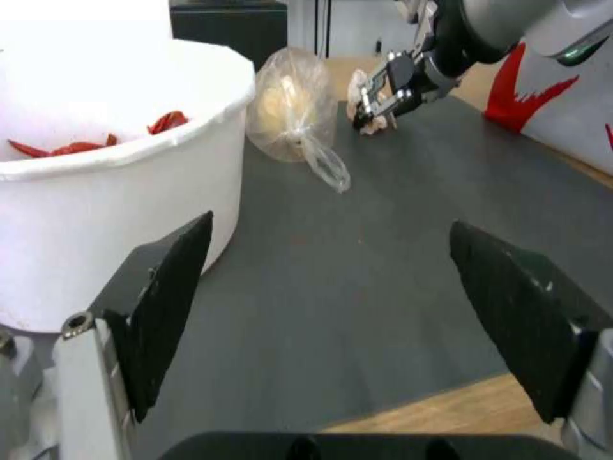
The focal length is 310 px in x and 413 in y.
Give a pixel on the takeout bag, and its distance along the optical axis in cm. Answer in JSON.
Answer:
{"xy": [562, 115], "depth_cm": 35.7}

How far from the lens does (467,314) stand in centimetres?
20.5

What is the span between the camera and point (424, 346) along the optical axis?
7.39 inches

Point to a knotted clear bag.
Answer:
(290, 109)

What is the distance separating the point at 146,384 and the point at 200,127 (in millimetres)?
104

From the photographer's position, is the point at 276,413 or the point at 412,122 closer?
the point at 276,413

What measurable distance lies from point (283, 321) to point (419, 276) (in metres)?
0.10

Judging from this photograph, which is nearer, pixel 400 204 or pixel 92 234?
pixel 92 234

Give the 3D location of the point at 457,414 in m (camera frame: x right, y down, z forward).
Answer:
(0.079, 0.071, 0.162)

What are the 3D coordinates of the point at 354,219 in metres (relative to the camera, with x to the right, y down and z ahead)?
(0.043, -0.008, 0.276)

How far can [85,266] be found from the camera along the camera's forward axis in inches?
6.35

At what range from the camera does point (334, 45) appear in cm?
331.4

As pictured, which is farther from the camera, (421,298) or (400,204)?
(400,204)

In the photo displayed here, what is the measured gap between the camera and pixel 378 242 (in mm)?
255

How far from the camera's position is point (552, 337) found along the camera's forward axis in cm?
8.2

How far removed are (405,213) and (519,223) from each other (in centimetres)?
10.2

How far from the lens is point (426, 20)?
321mm

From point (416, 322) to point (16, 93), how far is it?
35.1 centimetres

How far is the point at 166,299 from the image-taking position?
0.09m
